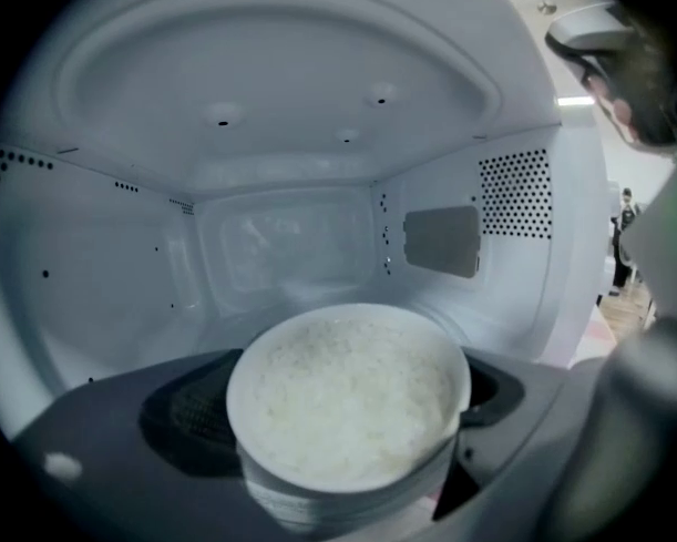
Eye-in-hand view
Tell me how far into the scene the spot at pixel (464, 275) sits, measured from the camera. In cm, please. Approximately 13.6 cm.
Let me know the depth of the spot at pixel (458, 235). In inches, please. Maybe 5.3 in.
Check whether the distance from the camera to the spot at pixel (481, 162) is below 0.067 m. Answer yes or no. no
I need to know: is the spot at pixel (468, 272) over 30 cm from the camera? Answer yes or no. no
